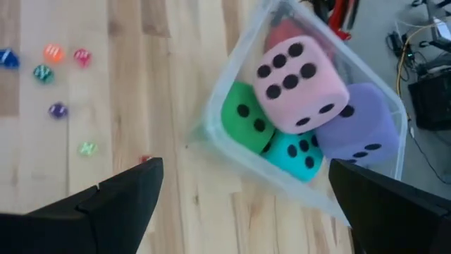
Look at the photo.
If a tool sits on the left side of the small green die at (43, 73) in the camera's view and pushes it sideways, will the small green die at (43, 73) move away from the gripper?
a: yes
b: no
b
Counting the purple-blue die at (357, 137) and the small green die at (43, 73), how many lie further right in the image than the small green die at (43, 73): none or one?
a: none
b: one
b
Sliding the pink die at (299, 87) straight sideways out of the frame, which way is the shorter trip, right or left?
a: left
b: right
b
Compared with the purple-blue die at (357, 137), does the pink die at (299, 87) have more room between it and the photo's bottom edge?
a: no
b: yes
b
